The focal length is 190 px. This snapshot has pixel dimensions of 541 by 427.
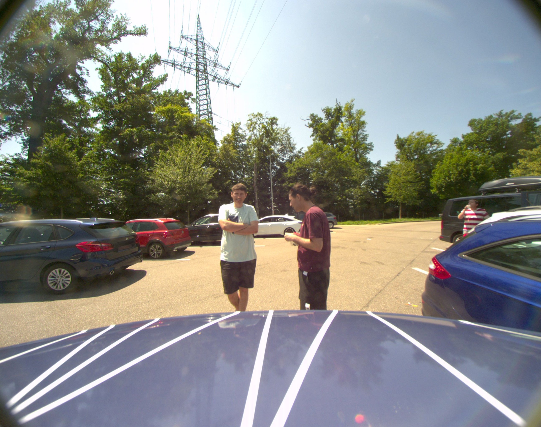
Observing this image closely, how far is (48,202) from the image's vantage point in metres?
11.5

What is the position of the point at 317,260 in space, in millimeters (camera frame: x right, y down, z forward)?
(406, 391, 1665)

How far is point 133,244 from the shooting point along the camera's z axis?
528cm

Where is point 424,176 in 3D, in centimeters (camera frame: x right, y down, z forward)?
(3268, -835, 4066)

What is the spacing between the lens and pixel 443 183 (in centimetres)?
2511

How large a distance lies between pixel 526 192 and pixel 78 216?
28130 millimetres

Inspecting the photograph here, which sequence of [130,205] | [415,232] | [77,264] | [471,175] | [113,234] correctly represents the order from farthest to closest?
1. [471,175]
2. [130,205]
3. [415,232]
4. [113,234]
5. [77,264]

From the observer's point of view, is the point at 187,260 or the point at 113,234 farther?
the point at 187,260

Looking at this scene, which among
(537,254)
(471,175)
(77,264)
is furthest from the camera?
(471,175)

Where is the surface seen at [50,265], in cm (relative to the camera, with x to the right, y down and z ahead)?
(-441, 100, 379)

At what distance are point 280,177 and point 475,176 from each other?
79.6 ft

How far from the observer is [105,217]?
18.5 metres

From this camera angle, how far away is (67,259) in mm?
3826

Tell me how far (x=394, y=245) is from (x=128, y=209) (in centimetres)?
2342

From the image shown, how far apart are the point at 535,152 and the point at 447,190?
1255 cm

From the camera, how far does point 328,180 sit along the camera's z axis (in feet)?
89.7

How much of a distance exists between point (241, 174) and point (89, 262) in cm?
2635

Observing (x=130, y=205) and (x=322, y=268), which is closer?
(x=322, y=268)

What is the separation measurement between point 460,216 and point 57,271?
10510 millimetres

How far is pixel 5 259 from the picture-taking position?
373cm

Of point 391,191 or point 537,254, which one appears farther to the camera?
point 391,191

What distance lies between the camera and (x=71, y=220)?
17081 mm

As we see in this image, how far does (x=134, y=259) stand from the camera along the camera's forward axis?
5101mm
